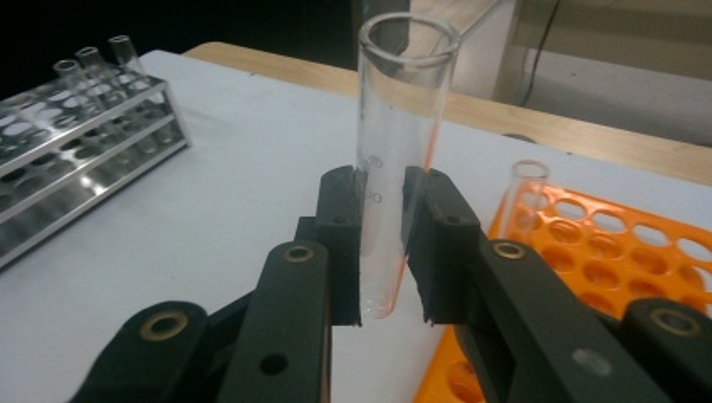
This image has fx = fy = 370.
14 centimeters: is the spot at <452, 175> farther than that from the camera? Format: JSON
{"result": true}
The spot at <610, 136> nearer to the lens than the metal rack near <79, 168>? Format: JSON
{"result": false}
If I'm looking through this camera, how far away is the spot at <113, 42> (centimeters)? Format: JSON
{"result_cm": 30.3}
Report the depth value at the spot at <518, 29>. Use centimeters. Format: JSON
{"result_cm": 134.7}
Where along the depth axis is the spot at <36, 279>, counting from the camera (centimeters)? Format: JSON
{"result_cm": 26.9}
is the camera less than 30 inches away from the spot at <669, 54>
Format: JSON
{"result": false}
